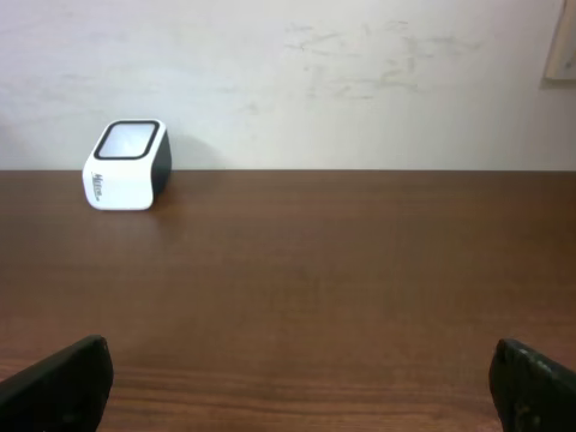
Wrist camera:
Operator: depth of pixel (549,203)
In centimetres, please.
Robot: 51.2
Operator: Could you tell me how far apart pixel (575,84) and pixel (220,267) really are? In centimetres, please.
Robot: 55.0
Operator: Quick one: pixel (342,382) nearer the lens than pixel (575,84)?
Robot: yes
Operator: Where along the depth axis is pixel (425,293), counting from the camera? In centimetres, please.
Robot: 36.4
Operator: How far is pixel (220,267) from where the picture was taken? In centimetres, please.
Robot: 40.9
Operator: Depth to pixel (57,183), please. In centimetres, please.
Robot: 60.8
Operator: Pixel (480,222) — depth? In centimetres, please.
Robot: 47.3
